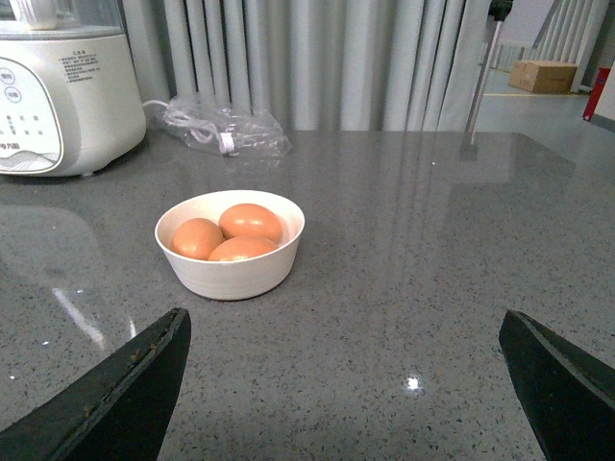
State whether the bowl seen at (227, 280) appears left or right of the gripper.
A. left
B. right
A.
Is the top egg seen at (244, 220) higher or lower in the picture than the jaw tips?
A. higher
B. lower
A.
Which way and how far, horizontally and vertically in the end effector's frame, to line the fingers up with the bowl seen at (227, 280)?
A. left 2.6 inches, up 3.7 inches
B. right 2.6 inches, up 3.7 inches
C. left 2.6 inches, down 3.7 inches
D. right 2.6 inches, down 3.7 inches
C.
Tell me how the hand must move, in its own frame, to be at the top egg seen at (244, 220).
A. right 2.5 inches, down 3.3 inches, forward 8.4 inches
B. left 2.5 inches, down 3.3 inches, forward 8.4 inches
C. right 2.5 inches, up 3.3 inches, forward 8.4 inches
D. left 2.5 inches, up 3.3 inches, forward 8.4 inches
B.
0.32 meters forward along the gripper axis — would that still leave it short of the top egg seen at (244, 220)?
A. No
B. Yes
A.
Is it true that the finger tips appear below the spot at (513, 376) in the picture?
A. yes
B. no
B.
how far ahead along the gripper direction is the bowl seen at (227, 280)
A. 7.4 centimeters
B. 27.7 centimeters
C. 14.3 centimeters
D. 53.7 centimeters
C.
